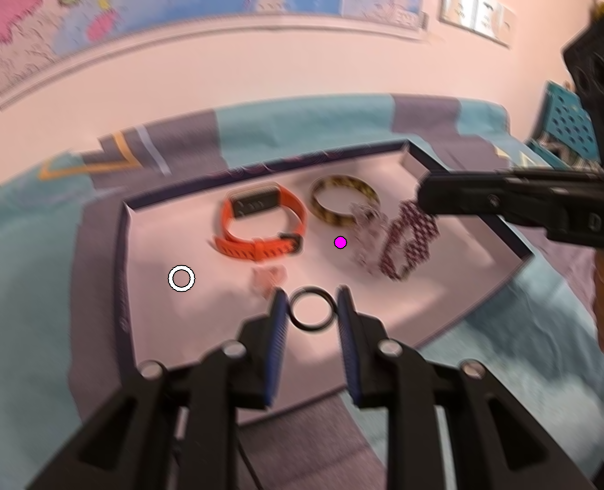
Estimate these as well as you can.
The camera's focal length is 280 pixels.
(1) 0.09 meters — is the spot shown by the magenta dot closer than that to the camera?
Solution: No.
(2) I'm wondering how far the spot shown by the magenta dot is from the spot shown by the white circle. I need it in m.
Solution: About 0.123 meters.
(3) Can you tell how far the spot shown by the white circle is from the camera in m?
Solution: About 0.186 meters.
